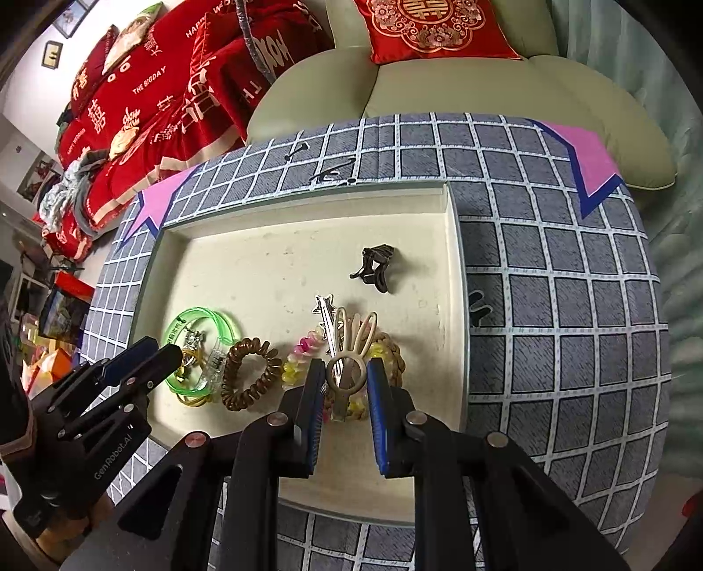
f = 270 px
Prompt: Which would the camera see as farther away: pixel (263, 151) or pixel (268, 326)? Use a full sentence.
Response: Of the pair pixel (263, 151) and pixel (268, 326), the one farther out is pixel (263, 151).

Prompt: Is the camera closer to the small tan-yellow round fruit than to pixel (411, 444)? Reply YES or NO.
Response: The camera can't see the small tan-yellow round fruit from here.

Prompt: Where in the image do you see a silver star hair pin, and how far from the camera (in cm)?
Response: (327, 325), 16.5 centimetres

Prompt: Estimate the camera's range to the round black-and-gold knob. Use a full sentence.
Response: There isn't a round black-and-gold knob in this view.

